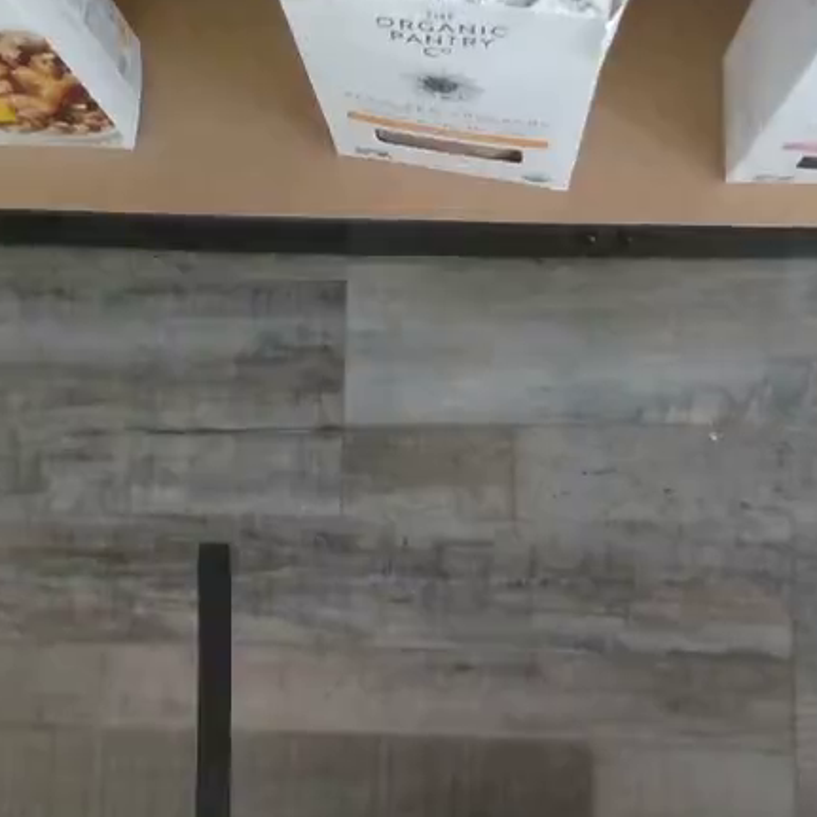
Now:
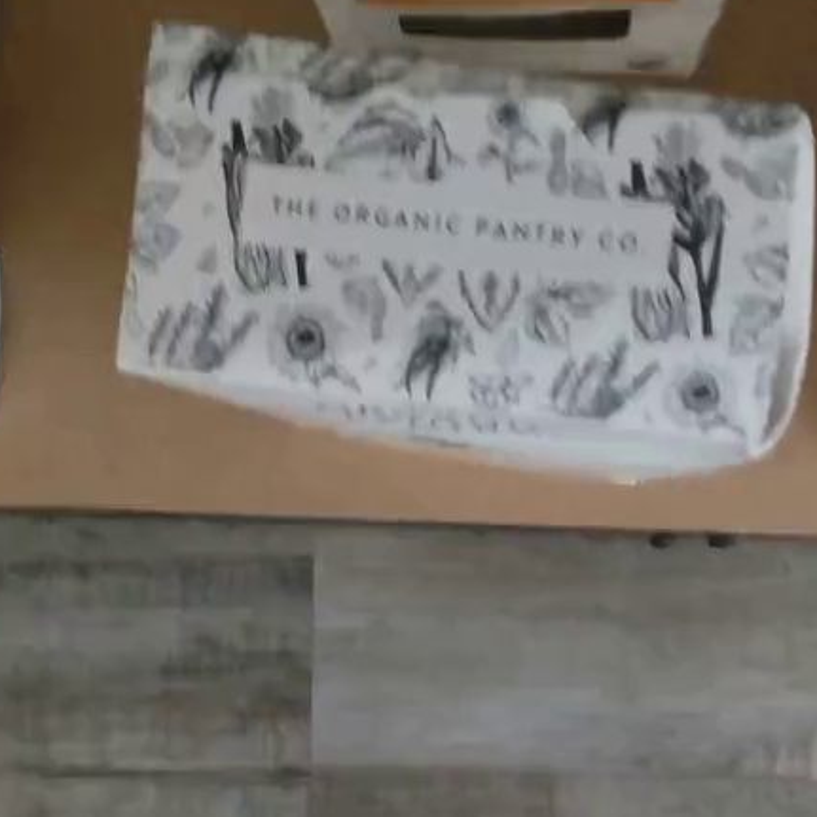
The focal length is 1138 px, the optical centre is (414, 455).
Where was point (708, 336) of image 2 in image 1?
out of view
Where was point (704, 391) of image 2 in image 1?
out of view
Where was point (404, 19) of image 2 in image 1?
out of view
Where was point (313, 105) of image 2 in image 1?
out of view
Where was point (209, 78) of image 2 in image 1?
out of view
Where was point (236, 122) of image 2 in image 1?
out of view
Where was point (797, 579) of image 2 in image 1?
[683, 288]
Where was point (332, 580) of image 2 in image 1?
[359, 296]
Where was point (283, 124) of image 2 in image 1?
out of view
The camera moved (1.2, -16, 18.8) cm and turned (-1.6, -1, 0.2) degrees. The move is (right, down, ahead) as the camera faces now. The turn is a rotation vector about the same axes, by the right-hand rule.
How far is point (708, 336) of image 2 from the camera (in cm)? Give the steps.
In image 1: out of view, so can't triangulate
Depth ≈ 19.7 cm
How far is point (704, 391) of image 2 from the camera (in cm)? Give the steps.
In image 1: out of view, so can't triangulate
Depth ≈ 19.9 cm
